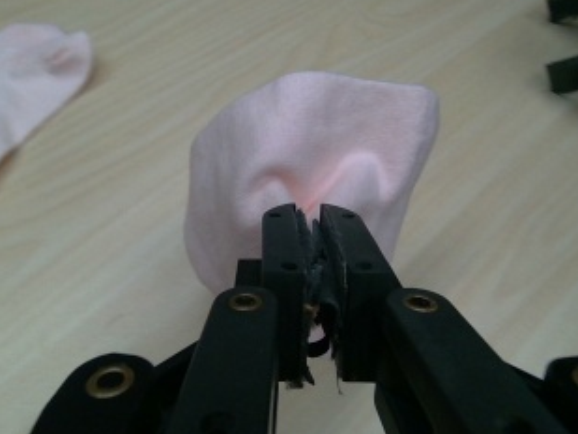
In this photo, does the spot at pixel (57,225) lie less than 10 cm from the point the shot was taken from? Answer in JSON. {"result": false}
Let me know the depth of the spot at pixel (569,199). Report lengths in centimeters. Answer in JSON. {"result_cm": 24.8}
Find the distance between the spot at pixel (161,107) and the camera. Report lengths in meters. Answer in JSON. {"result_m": 0.249}
